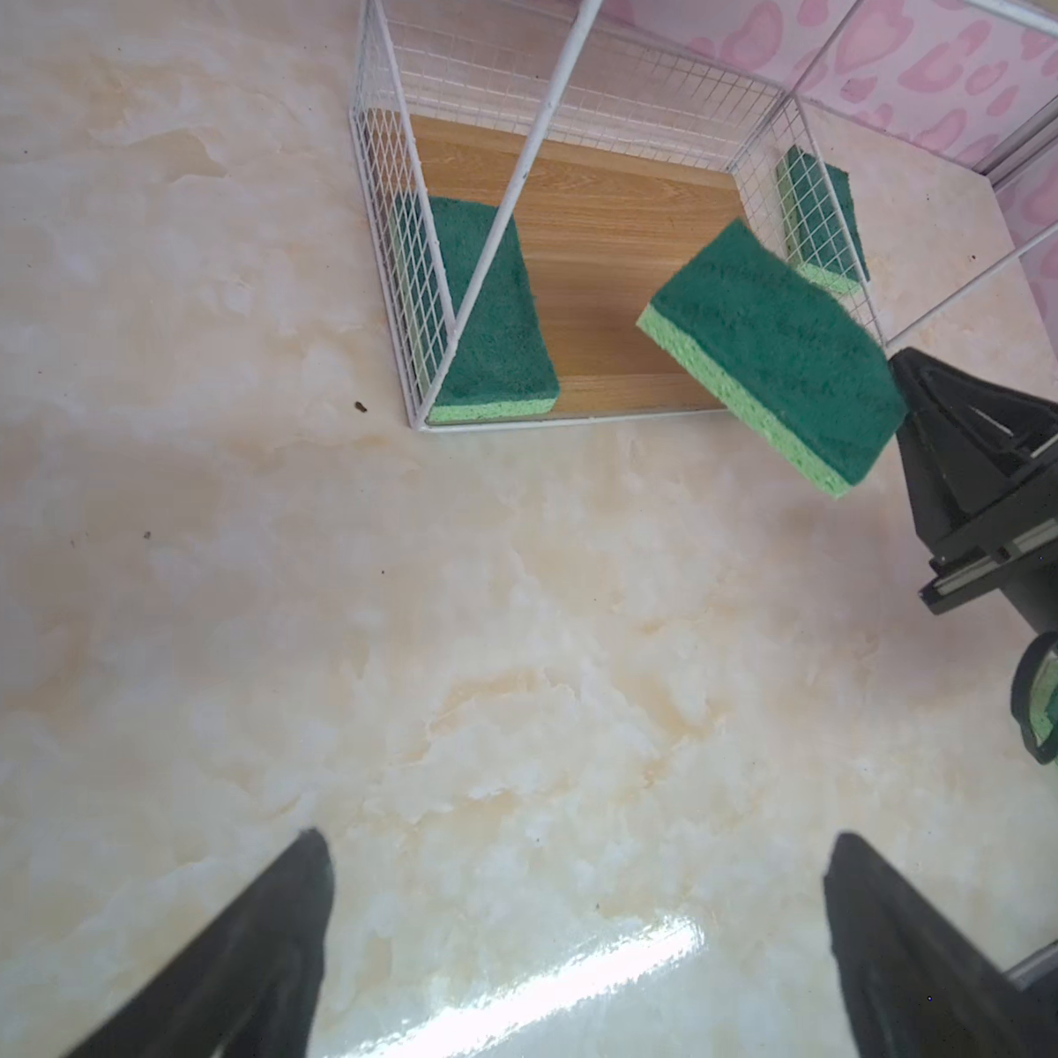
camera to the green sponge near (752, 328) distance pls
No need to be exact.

The green sponge near (752, 328) appears at a camera distance of 10in.

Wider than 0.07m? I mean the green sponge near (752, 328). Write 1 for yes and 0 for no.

1

